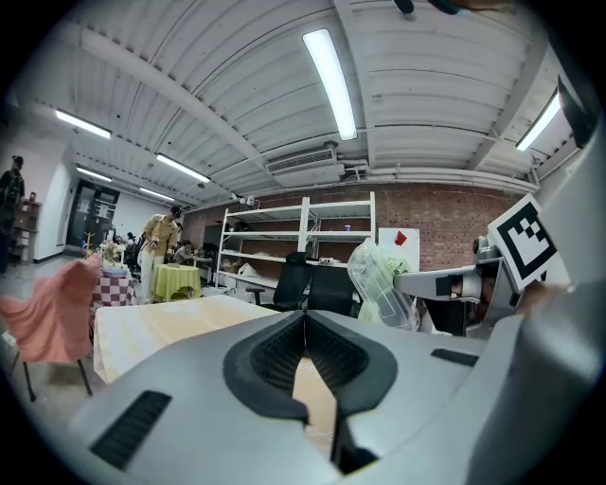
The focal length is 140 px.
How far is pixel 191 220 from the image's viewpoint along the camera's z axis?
4813mm

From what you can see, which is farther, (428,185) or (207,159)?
(207,159)

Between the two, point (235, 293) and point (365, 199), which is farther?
point (365, 199)

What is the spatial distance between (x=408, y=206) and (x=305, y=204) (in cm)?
176.8

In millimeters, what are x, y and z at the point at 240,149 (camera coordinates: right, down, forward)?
(-1017, -1511, 2004)

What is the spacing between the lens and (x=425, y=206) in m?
1.963

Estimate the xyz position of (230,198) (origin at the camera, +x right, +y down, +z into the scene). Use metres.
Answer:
(-2.157, -1.294, 3.964)

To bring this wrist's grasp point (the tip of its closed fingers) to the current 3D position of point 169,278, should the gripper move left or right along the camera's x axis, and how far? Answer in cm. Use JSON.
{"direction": "left", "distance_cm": 165.1}

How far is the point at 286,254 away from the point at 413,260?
216.9 cm

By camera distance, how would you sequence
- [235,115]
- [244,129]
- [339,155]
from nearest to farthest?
[235,115] → [244,129] → [339,155]

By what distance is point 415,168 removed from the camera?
171.2cm

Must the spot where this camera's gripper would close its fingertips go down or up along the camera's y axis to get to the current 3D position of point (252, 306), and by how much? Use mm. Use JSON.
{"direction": "down", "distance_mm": 255}

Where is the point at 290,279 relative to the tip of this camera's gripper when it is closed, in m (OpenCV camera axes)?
(-0.151, 0.407, 1.558)

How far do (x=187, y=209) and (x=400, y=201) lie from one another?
687.5 cm

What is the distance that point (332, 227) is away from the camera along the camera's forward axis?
8.420 ft

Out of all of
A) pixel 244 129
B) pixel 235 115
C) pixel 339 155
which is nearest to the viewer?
pixel 235 115

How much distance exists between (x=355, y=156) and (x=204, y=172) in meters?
3.423

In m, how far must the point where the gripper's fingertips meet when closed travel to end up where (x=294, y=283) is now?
1.551

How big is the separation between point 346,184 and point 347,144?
724 millimetres

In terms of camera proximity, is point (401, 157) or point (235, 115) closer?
point (235, 115)

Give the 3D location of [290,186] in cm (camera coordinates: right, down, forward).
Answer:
(-25.6, -117.7, 293.0)

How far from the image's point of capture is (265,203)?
10.927 feet

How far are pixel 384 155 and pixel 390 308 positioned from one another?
2.769 meters

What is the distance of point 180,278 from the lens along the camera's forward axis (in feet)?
4.811

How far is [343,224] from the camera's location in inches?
98.22

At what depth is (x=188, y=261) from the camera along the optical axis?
3417 mm

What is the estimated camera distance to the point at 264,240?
3.136 m
